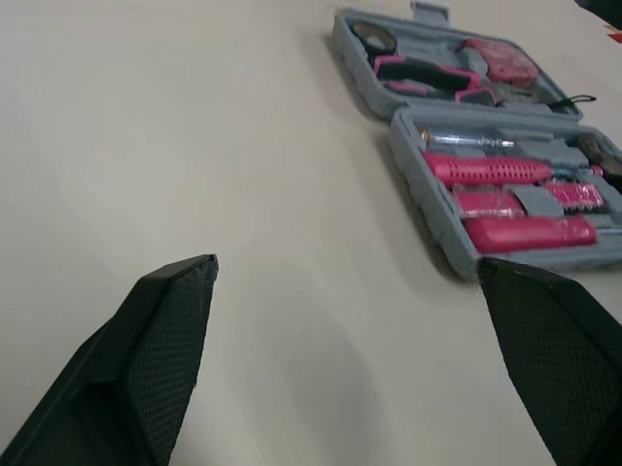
Could you estimate how far point (374, 163) is from the camera?
22.4 centimeters
Who's farther from the camera here, point (436, 84) or point (124, 316)?
point (436, 84)
Measure how much further back point (462, 146) is relative to point (177, 410).
17.7 centimeters
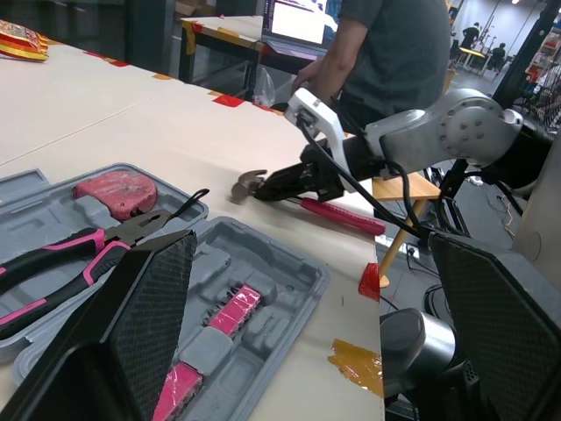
Could you estimate how far point (346, 151) is from the camera?
35.5 centimeters
Who's farther from the camera here, point (323, 126) or point (138, 96)?
point (138, 96)
Measure how much further back point (395, 49) is relative to point (456, 100).
59.9 centimeters
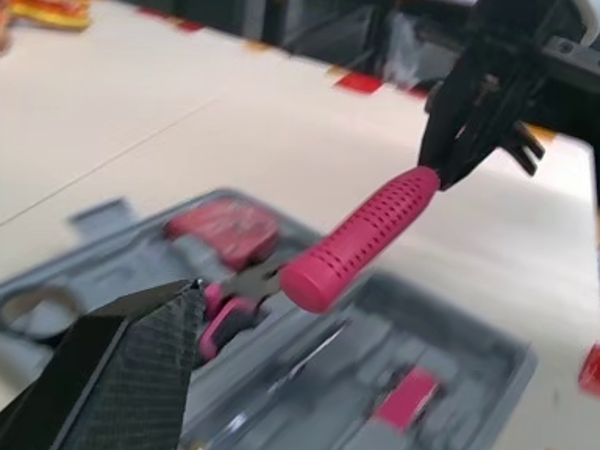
Could you estimate how far point (57, 436) is from the camera?
6.1 centimeters
Who's farther from the camera here, point (500, 13) or point (72, 202)?
point (72, 202)
Measure how much further back point (360, 399) is relative to point (91, 424).
23.7 centimeters
